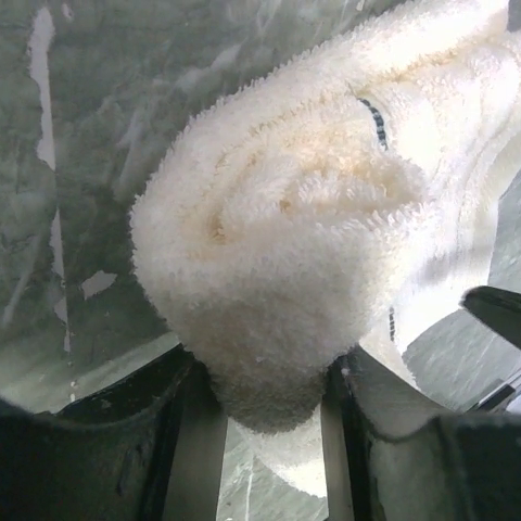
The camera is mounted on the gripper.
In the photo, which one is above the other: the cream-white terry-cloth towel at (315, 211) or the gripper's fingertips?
the cream-white terry-cloth towel at (315, 211)
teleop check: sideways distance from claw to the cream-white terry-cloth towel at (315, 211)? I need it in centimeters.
right 1.0
